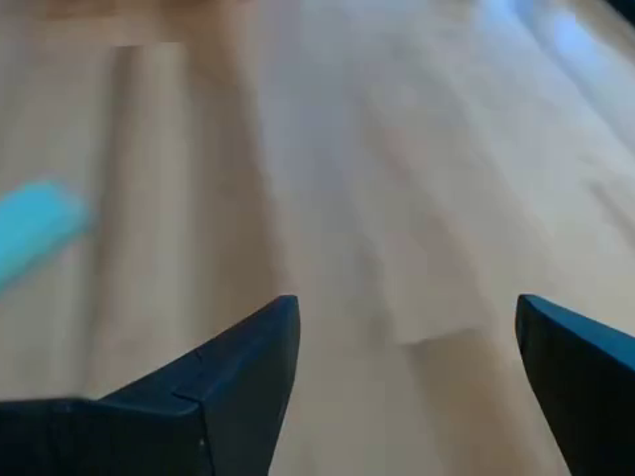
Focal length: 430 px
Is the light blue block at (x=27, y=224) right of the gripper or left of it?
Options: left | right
left

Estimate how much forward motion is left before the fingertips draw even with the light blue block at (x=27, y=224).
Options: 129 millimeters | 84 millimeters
84 millimeters

